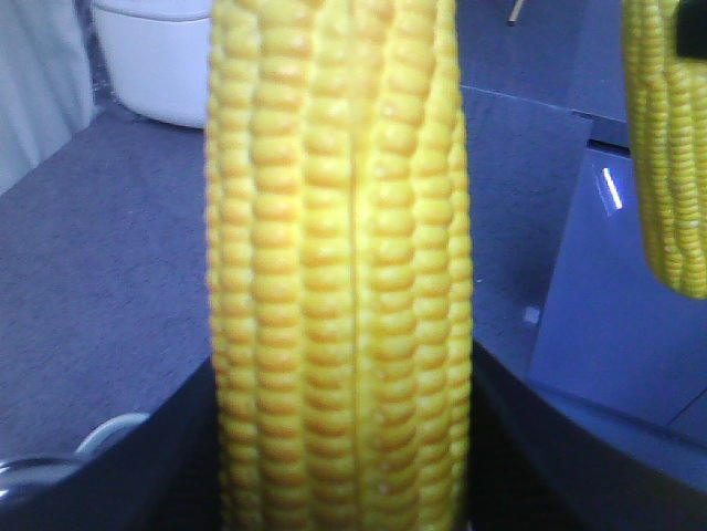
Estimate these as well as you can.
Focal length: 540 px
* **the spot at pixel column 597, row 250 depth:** 36.6 inches
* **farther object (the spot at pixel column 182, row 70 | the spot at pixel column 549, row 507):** the spot at pixel column 182, row 70
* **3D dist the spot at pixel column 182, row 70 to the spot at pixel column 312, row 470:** 25.5 inches
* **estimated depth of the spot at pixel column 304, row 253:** 3.2 inches
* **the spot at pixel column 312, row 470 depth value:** 2.8 inches
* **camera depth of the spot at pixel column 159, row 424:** 3.3 inches
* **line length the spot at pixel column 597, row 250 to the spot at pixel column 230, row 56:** 37.9 inches
